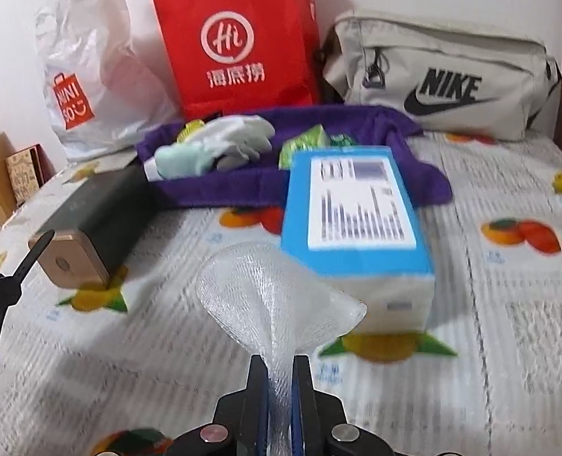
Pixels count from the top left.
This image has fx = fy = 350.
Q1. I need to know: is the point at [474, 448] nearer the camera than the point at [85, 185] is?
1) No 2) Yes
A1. 2

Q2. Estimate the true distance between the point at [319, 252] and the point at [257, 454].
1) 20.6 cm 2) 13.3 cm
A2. 2

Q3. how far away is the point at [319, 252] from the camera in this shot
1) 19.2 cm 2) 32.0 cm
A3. 1

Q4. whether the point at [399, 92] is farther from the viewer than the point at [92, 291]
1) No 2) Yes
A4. 2

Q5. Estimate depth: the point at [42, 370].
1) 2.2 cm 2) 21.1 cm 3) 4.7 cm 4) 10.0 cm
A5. 2

